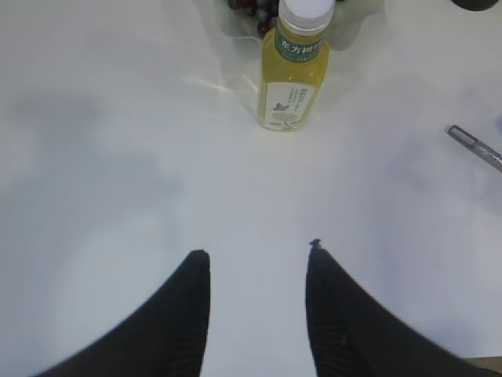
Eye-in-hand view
What vertical offset, in the gripper frame, lies between the bottle at (295,60) and the gripper's approach axis?
A. up by 4.6 cm
B. down by 4.6 cm
A
Which direction and how far sideways to align the fingertips with the bottle at (295,60)?
A. right by 3.4 cm
B. left by 3.4 cm
A
